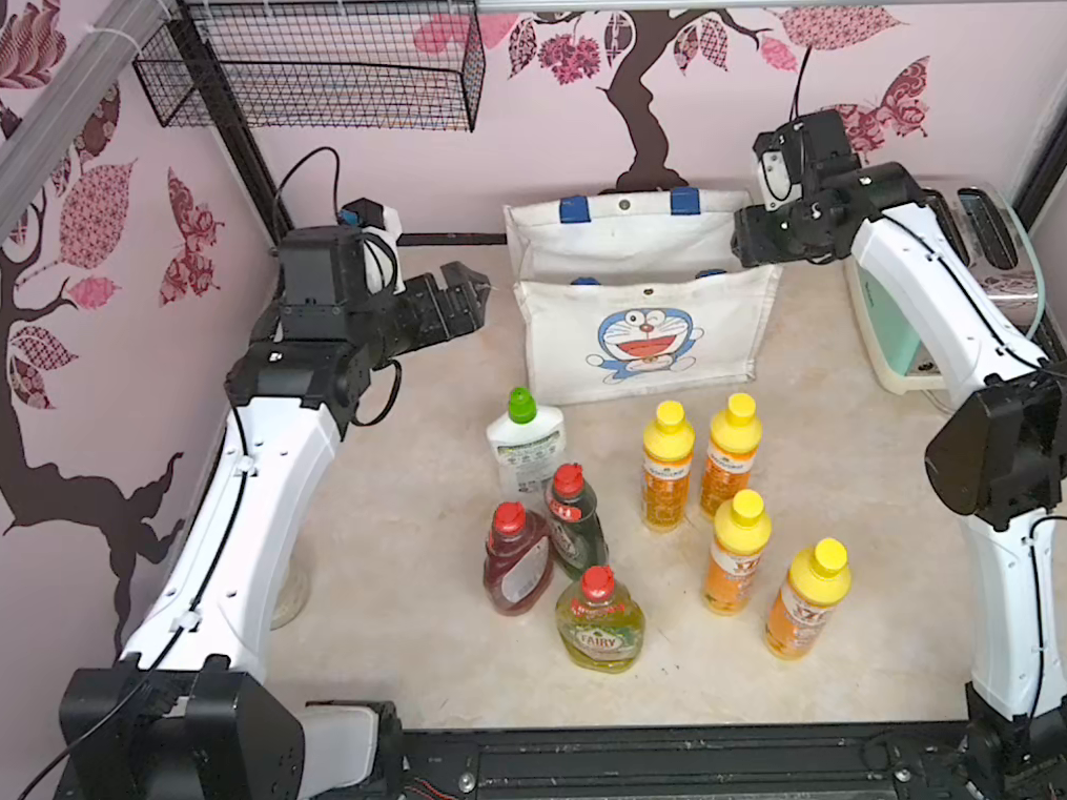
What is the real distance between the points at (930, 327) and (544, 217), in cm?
50.5
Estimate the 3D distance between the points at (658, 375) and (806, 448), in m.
0.217
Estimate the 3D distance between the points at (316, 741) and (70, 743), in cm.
19.5
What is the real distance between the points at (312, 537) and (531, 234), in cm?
45.4
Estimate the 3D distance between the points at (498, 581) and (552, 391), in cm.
31.7
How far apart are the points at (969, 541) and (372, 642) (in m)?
0.633
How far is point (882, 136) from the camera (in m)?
1.166
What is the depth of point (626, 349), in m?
0.960
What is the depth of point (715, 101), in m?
1.107
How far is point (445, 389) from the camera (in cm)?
106.0
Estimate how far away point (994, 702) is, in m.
0.660
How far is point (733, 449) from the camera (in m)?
0.775
